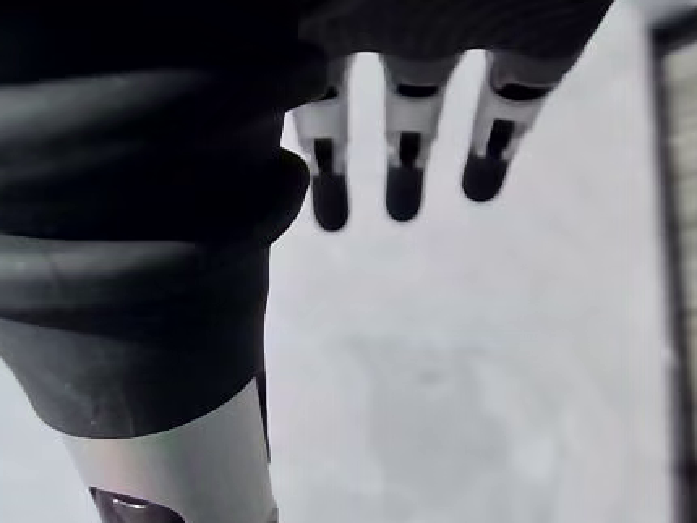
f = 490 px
Measured point to point, the surface at x=237, y=366 and the surface at x=174, y=348 are 11 mm apart.
Of the surface at x=174, y=348 and the surface at x=615, y=515, the one nearer the lens is the surface at x=174, y=348.
Seen from the camera, the surface at x=237, y=366 lies at a depth of 70 mm.
The surface at x=414, y=177 lies at roughly 160 mm from the camera.
Along the optical axis, the surface at x=540, y=277 is offset behind the surface at x=300, y=357 by 144 mm.
The surface at x=665, y=308 has a depth from the camera of 556 mm.
